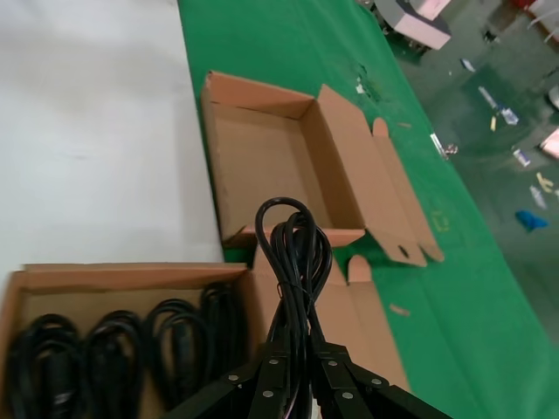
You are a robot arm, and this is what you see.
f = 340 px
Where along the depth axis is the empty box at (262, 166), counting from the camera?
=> Approximately 49.0 cm.
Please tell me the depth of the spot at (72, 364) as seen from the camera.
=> Approximately 24.4 cm.
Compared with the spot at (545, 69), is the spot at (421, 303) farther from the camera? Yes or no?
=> No.
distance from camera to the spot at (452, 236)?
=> Approximately 63.2 cm.
